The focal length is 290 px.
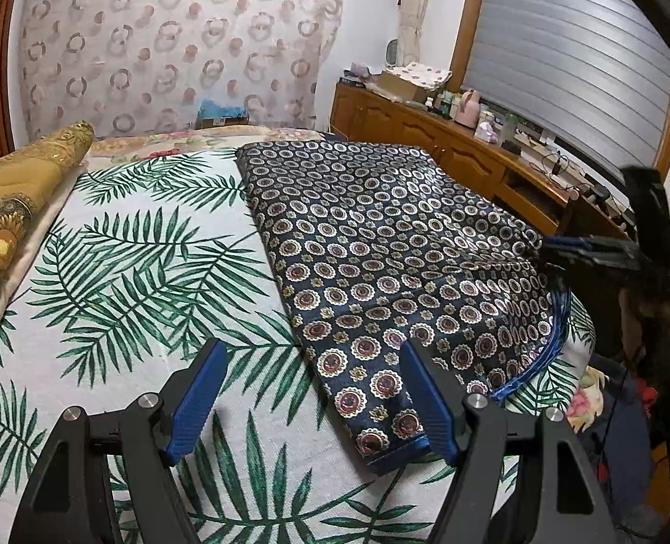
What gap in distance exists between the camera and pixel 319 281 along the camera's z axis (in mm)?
191

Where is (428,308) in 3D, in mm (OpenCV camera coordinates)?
(60, 23, 178)

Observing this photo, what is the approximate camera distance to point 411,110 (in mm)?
1447

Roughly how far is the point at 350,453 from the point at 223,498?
0.067 meters

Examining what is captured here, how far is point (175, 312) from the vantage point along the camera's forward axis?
162 millimetres

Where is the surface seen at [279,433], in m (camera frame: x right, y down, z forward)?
(-0.026, 0.080, 0.126)

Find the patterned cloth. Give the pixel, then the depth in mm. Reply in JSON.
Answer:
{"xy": [391, 255], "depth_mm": 232}

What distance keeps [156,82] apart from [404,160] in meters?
1.857

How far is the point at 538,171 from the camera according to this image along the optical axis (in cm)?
113.6

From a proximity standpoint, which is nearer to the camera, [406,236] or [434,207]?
[406,236]

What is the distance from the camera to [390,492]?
0.112 metres

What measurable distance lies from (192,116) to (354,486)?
209.8 cm

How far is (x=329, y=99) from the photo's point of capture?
6.476 feet

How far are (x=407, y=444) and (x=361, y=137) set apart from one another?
2.038 metres

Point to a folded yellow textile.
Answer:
(1, 236)

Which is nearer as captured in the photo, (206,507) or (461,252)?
(206,507)

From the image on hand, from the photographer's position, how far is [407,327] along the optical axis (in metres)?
0.165

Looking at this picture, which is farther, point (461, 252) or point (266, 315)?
point (461, 252)

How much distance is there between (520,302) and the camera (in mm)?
217
